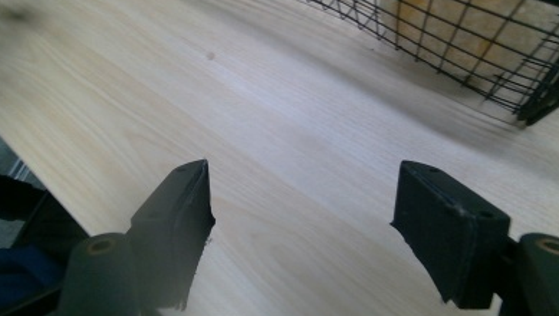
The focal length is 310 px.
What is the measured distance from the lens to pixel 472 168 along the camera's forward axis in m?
0.15

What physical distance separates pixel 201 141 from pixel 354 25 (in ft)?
0.39

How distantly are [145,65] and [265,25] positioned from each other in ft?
0.32

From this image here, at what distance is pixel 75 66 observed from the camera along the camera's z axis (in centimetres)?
25.8

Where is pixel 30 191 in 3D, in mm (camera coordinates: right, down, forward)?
(-381, 52, 469)

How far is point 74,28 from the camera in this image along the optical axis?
270mm

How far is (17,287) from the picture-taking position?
0.28m

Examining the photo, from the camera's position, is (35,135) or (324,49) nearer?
(324,49)

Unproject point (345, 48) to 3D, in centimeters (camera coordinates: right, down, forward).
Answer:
(3.9, -6.5, 18.7)

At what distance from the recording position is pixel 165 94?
222mm

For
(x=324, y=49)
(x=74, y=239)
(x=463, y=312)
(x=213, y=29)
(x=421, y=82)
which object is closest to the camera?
(x=463, y=312)

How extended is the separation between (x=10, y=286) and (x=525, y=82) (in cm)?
41.9

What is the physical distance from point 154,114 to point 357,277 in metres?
0.17

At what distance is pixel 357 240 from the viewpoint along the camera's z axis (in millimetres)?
162

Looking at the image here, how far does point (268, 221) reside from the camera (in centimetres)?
17.9

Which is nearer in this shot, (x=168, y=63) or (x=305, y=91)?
(x=305, y=91)

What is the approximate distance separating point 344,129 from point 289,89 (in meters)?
0.04

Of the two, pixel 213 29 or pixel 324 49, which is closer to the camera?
pixel 324 49

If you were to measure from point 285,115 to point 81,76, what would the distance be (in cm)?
18.3

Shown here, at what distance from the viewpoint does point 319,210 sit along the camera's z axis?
171 millimetres

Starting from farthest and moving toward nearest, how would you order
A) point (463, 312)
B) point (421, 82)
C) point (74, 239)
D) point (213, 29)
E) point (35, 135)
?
point (74, 239) → point (35, 135) → point (213, 29) → point (421, 82) → point (463, 312)

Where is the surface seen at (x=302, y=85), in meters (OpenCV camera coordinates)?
(0.014, -0.044, 0.191)

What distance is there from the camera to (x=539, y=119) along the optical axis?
142 mm
